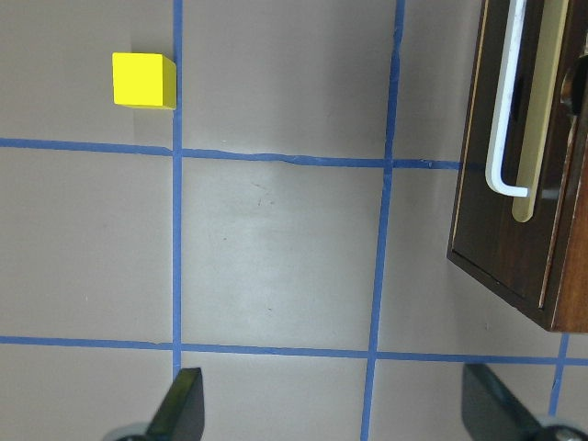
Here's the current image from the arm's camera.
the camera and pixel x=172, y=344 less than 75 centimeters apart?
yes
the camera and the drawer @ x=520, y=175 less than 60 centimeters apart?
yes
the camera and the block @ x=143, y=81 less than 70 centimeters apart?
yes
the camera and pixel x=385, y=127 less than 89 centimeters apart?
yes
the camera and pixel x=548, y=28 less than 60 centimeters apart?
yes
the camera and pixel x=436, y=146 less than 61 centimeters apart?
yes
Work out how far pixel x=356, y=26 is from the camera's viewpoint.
roughly 46.2 centimeters
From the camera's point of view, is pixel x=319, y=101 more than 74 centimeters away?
no
